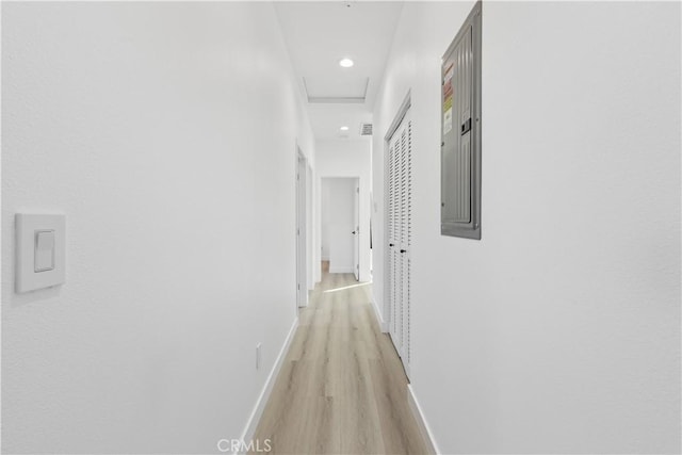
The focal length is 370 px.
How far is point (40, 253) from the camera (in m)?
0.588
